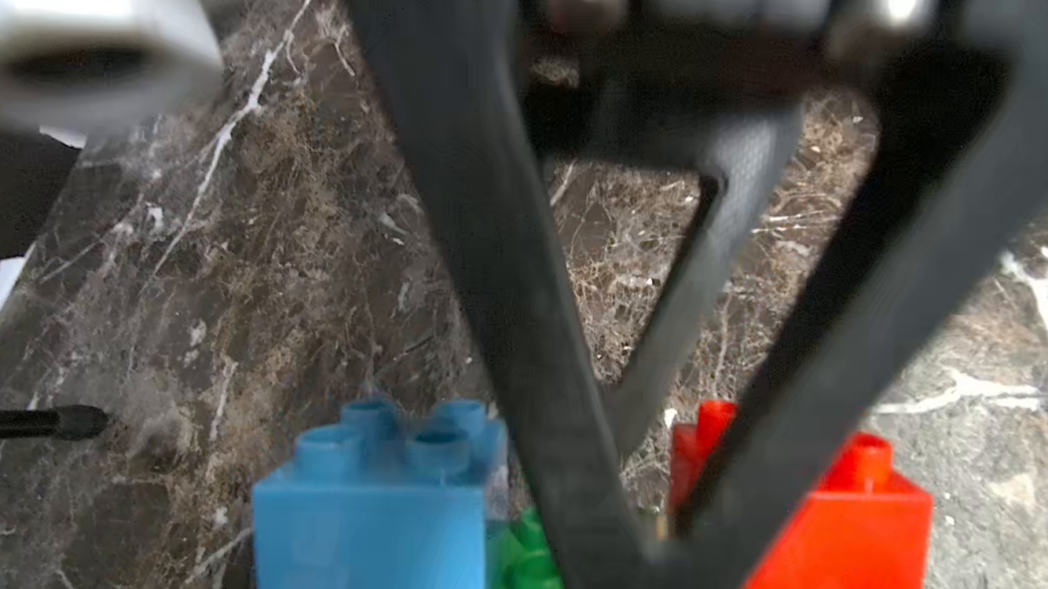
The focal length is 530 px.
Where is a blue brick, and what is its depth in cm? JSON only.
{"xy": [369, 517], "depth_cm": 7.2}
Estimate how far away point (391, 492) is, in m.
0.072
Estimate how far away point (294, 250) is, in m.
0.324
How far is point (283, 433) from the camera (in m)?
0.277
